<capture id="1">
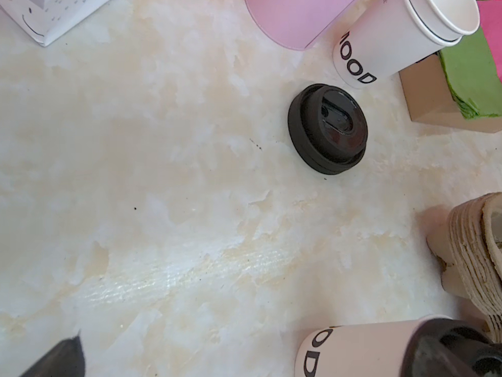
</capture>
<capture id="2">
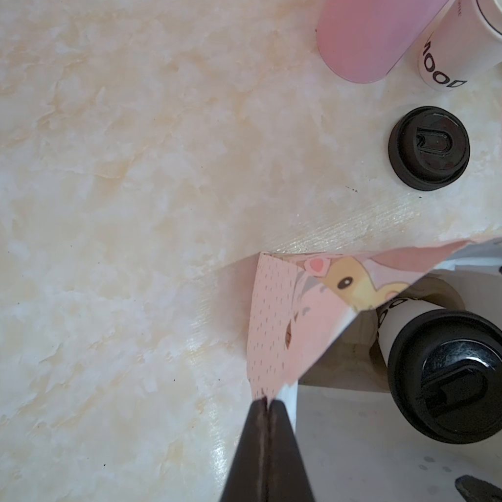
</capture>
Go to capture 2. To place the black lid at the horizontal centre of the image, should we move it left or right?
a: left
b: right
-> a: left
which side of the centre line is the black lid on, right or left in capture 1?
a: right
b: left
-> a: right
